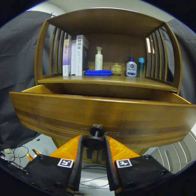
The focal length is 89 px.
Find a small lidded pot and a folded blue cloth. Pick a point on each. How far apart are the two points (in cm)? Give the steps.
Small lidded pot: pixel (116, 68), depth ≈ 46.8 cm
Folded blue cloth: pixel (98, 72), depth ≈ 42.6 cm
Difference across the image ≈ 11.6 cm
Depth difference = 46.8 - 42.6 = 4.2 cm
Distance = sqrt(difference across the image^2 + depth difference^2) = sqrt(11.6^2 + 4.2^2) = 12.3 cm
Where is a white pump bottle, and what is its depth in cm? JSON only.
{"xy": [98, 58], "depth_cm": 45.0}
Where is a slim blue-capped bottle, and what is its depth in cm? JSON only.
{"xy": [141, 67], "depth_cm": 44.1}
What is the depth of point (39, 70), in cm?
29.0
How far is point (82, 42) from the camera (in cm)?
35.3
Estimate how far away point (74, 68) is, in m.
0.426
